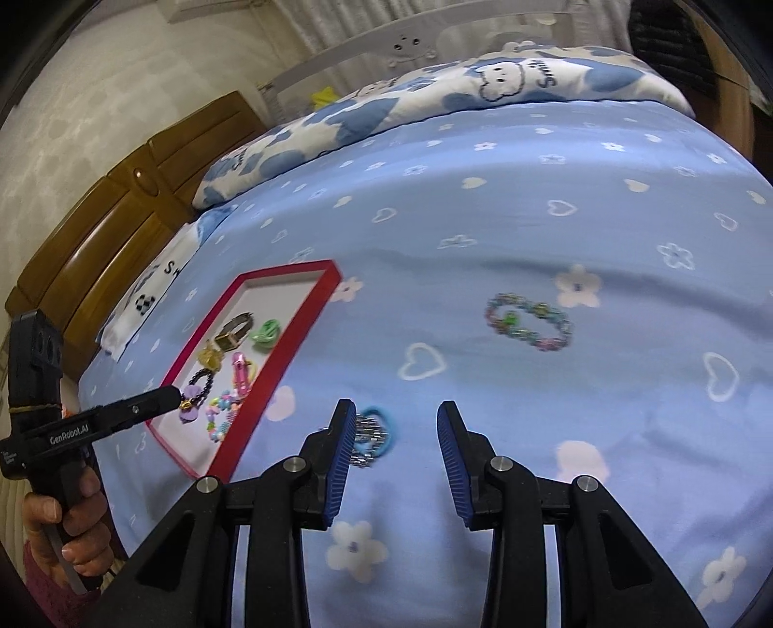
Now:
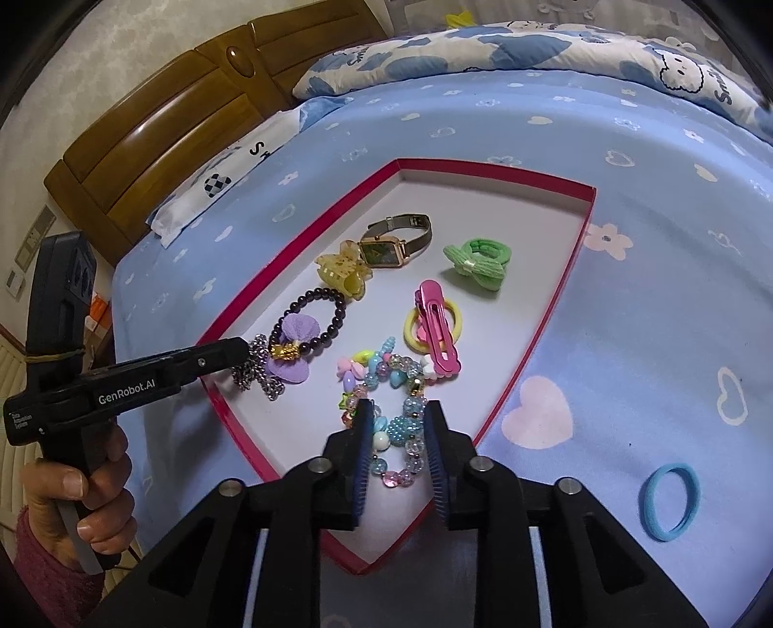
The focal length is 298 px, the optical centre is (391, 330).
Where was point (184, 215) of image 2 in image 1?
[125, 333]
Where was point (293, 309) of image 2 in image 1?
[191, 384]
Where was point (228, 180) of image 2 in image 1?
[153, 299]
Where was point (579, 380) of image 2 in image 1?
[303, 382]
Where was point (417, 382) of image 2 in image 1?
[233, 403]
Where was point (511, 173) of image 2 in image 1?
[293, 266]
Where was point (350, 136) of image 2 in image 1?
[229, 249]
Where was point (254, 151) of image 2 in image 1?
[167, 270]
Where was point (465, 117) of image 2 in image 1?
[297, 216]
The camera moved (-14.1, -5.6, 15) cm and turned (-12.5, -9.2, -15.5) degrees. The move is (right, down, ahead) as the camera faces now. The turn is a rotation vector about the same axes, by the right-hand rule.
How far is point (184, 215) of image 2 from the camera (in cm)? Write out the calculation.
In image 1: (125, 333)
Lens distortion: too large to triangulate
Estimated depth ≈ 58.2 cm
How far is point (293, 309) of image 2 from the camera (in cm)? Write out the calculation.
In image 1: (191, 384)
Lens distortion: too large to triangulate
Estimated depth ≈ 22.8 cm
